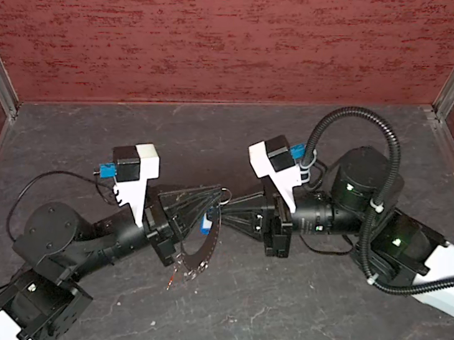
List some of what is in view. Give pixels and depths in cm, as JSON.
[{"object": "small keys bunch", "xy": [223, 261], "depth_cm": 95.2}]
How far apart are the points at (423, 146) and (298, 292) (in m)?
0.539
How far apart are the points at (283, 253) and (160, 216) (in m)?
0.162
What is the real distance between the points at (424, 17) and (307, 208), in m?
0.735
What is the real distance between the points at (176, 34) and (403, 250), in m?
0.755
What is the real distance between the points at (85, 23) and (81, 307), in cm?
73.9
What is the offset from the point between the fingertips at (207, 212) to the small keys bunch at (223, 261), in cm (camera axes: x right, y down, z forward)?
3.5, 15.5, 36.6
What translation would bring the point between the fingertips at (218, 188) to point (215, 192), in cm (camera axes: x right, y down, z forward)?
-0.4, 0.4, -0.3
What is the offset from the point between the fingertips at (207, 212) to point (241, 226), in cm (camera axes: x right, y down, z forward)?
4.4, 1.9, 0.0
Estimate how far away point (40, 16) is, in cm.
105.7
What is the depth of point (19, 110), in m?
1.252
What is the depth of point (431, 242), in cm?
52.5
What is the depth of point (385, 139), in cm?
42.9
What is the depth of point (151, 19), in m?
1.056
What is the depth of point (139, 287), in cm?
91.4
